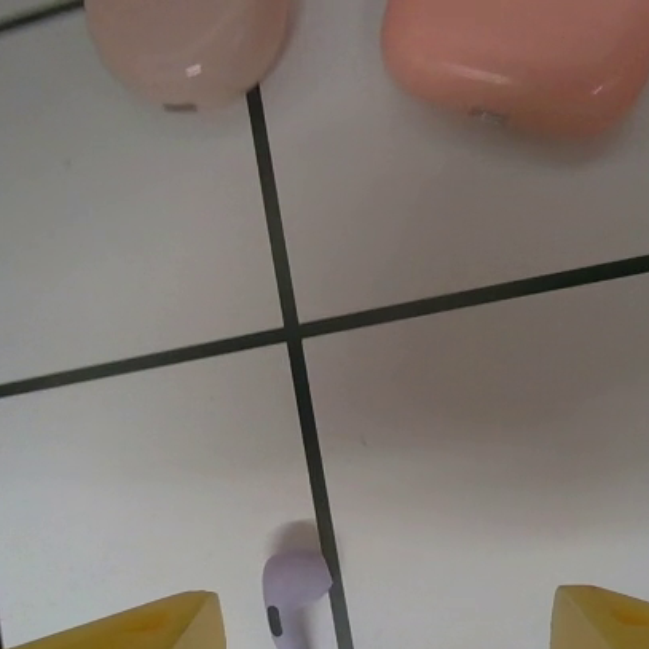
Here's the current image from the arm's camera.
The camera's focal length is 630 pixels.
**Want the pale pink case @ (184, 39) closer to the image centre? Push it from which side, left or right?**
Left

**From the middle of the image, which direction, left or right, should a sideways sweep go so that it reaches the border having never met the coral case @ (525, 55)?**
Left

**To blur out the part of the coral case @ (525, 55) for privacy, which half of the image should I blur, left or right?**
Right

